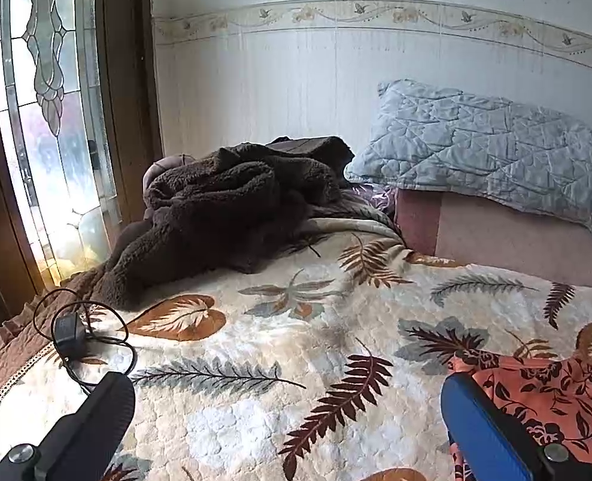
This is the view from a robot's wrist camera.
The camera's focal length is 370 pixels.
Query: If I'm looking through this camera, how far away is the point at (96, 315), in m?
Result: about 0.533 m
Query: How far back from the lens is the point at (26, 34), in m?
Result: about 0.644 m
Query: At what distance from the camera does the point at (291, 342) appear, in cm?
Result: about 47.5 cm
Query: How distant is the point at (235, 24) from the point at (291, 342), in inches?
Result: about 40.7 in
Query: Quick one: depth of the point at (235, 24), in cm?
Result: about 104.1 cm
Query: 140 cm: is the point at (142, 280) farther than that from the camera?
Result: no
